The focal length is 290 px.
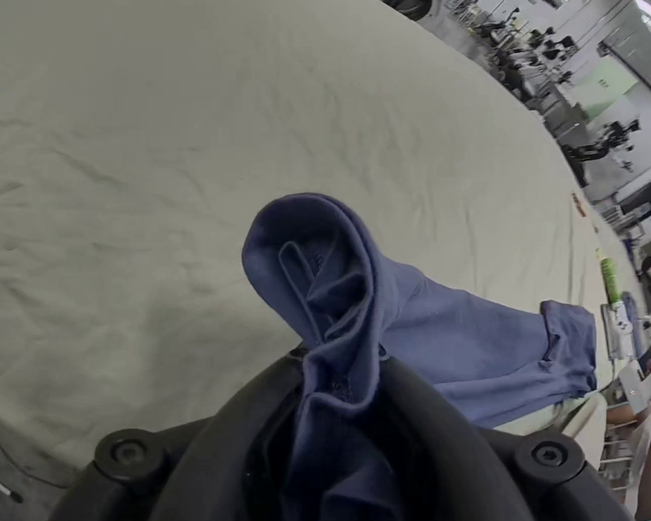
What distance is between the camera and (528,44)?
357.8cm

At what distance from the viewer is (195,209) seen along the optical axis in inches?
7.74

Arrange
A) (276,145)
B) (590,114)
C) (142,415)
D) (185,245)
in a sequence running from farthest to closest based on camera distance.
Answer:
(590,114) → (276,145) → (185,245) → (142,415)

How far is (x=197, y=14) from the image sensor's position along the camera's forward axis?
26.4 cm

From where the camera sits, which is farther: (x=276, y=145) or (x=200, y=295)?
(x=276, y=145)

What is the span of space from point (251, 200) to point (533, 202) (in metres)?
0.598

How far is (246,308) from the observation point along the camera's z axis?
19.4cm

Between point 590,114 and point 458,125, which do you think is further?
point 590,114

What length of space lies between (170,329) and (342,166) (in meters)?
0.216

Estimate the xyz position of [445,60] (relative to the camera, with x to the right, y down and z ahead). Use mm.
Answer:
(347, -567, 644)

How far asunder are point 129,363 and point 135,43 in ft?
1.016

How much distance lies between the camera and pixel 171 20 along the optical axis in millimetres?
239

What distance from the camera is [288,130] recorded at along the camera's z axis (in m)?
0.266

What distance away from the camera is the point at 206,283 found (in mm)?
185

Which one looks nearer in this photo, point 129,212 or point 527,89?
point 129,212

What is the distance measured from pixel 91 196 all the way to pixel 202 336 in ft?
0.410

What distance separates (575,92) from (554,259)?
19.405ft

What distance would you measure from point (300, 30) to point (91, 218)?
1.330ft

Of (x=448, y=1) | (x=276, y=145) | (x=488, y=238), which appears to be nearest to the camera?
(x=276, y=145)

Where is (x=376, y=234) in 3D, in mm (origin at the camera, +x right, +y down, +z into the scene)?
(49, -24, 274)

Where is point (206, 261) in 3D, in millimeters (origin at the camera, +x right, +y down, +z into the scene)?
(-82, 3, 189)

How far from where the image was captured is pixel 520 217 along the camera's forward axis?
1.487 feet

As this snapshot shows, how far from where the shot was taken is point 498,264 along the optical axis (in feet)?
1.182
